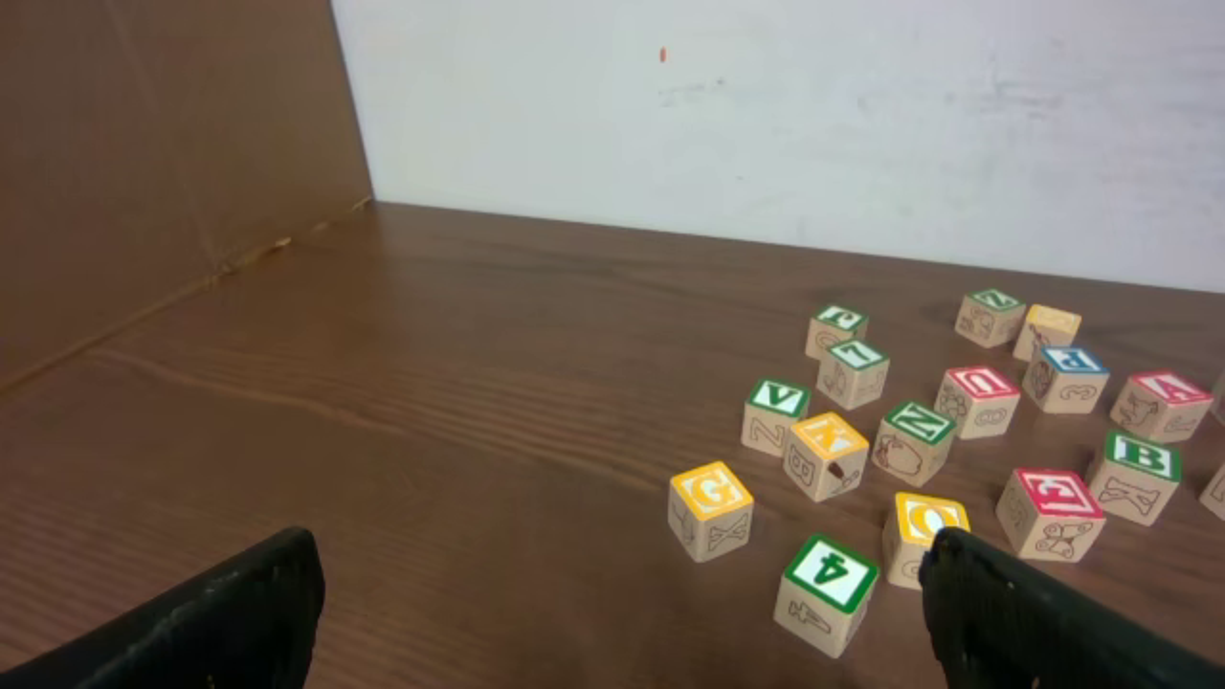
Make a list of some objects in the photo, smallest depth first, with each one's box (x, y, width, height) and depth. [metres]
1. wooden alphabet block: [773, 534, 106, 124]; 0.246 m
2. wooden alphabet block: [882, 492, 88, 97]; 0.270 m
3. wooden alphabet block: [995, 469, 111, 94]; 0.276 m
4. wooden alphabet block: [668, 461, 86, 102]; 0.283 m
5. wooden alphabet block: [1087, 431, 94, 95]; 0.300 m
6. wooden alphabet block: [783, 411, 86, 90]; 0.310 m
7. wooden alphabet block: [871, 402, 86, 84]; 0.322 m
8. wooden alphabet block: [741, 379, 69, 78]; 0.345 m
9. wooden alphabet block: [1110, 371, 102, 71]; 0.346 m
10. wooden alphabet block: [934, 366, 86, 74]; 0.348 m
11. wooden alphabet block: [1022, 346, 88, 67]; 0.368 m
12. wooden alphabet block: [817, 341, 73, 69]; 0.375 m
13. wooden alphabet block: [1014, 304, 67, 58]; 0.412 m
14. wooden alphabet block: [806, 304, 63, 54]; 0.417 m
15. wooden alphabet block: [955, 289, 71, 59]; 0.435 m

